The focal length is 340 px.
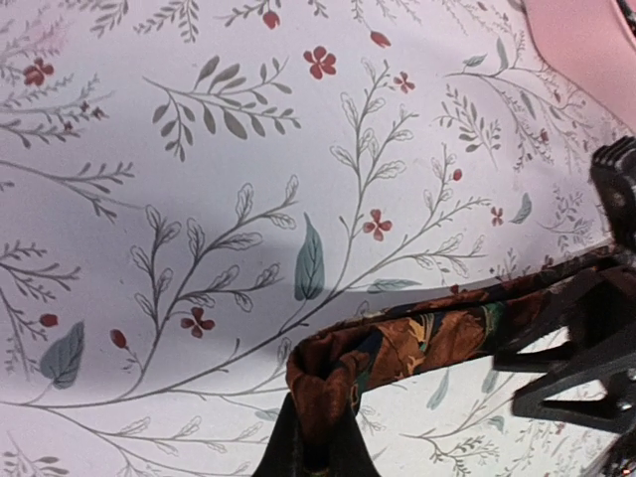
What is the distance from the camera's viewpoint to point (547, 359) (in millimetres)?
157

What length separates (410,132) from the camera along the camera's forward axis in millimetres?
158

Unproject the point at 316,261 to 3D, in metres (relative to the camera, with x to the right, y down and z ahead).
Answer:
(0.001, 0.012, 0.140)

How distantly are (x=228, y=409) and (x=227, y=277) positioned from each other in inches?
2.25

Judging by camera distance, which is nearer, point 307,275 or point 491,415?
point 307,275

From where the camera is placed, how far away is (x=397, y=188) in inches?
6.09

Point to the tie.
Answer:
[428, 343]

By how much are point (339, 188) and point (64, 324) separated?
0.13m

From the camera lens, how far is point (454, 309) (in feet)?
0.52

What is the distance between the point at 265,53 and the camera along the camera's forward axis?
13.4 cm

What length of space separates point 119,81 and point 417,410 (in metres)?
0.21

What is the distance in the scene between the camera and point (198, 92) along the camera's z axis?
0.12 m

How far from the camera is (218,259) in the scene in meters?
0.13

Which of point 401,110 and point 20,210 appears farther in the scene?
point 401,110

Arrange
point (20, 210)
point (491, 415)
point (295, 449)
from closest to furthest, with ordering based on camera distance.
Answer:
point (295, 449) < point (20, 210) < point (491, 415)

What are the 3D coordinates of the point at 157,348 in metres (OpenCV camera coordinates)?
(-0.062, 0.045, 0.118)

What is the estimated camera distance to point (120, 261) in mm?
114

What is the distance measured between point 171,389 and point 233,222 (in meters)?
0.07
